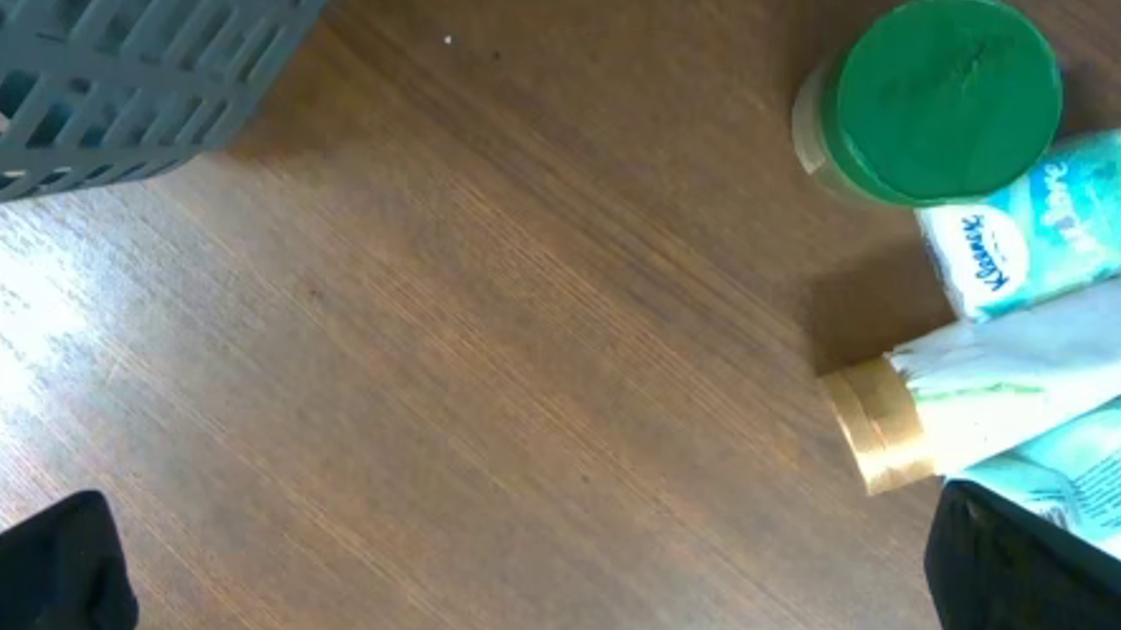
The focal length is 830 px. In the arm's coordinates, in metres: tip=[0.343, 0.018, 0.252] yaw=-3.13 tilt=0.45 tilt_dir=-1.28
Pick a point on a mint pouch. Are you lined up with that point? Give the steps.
Mint pouch: pixel (1066, 228)
Where the gripper would land: (613, 309)
Error right in the picture ~ 0.165 m
Error up in the picture ~ 0.036 m
Picture right, in the arm's axes = (cos(yaw), sin(yaw)) = (cos(-3.13), sin(-3.13)) = (-1.000, -0.012)
Picture up, in the arm's axes = (-sin(yaw), cos(yaw)) = (0.012, -1.000)
Move = error right * picture right + error up * picture up = 0.165 * (-1.000, -0.012) + 0.036 * (0.012, -1.000) = (-0.165, -0.038) m
New position = tip + move = (0.343, 0.018) + (-0.165, -0.038) = (0.178, -0.020) m
Length of the move = sqrt((-0.165)**2 + (-0.038)**2) = 0.169 m
Lined up (within 0.02 m)? 0.169 >= 0.02, so no
